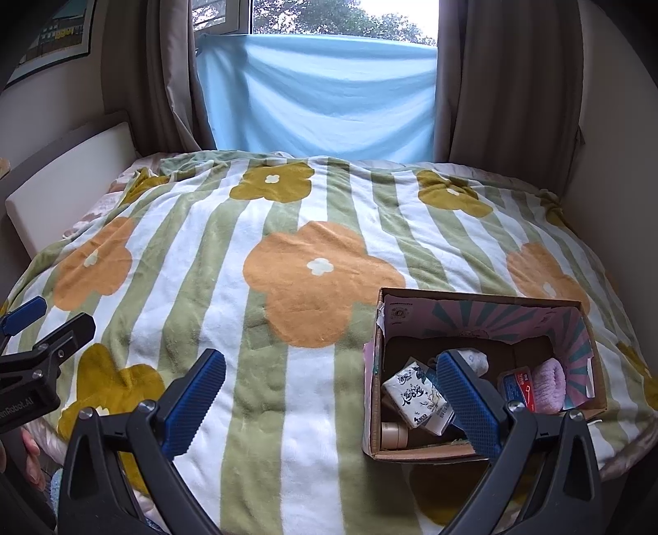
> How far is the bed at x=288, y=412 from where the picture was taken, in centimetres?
29.4 centimetres
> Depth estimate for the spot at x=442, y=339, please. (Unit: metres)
0.318 metres
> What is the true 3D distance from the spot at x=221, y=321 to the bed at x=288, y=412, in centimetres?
17.4 centimetres
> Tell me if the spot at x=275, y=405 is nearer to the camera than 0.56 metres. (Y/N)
Y
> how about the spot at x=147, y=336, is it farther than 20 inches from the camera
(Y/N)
N
